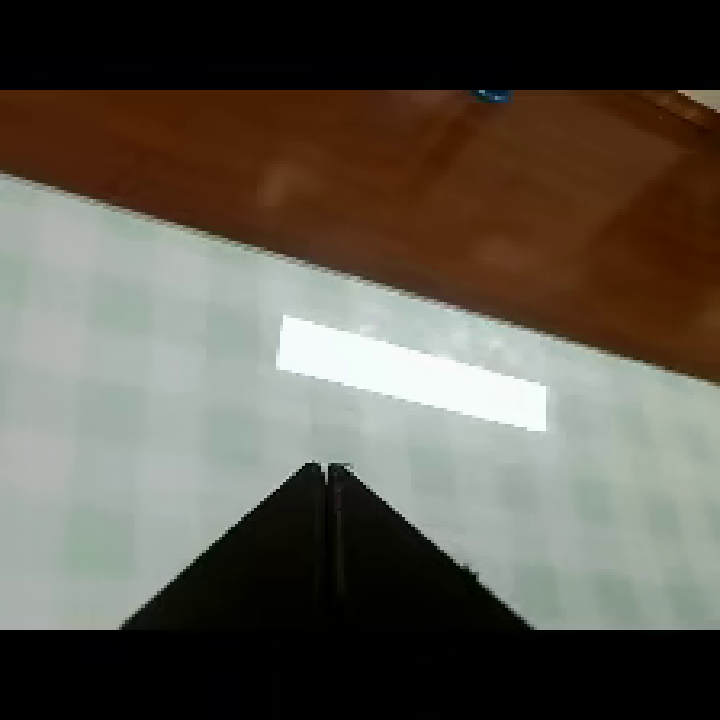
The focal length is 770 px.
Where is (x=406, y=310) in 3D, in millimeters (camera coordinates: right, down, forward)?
(57, -51, 626)

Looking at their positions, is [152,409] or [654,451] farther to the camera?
[654,451]

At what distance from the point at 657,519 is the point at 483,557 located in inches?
7.59

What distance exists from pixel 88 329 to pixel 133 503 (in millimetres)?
117

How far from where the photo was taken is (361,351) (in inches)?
22.92

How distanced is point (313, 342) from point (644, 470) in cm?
31.7

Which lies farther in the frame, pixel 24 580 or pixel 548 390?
pixel 548 390

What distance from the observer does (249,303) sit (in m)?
0.554

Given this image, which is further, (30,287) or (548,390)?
(548,390)

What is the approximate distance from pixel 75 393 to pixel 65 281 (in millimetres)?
80

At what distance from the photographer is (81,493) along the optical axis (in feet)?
1.421

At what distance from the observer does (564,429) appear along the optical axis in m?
0.645

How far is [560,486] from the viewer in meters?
0.609

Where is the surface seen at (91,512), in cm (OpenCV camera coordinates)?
(-13.6, 7.8, 43.0)

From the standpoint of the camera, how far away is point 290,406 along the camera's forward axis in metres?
0.528

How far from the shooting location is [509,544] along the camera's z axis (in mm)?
555

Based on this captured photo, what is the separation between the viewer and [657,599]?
23.35 inches

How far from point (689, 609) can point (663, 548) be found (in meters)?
0.049

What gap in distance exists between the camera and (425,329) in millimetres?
626

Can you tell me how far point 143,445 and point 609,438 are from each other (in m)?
0.405

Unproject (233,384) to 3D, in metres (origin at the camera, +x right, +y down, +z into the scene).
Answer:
(-0.068, 0.008, 0.515)
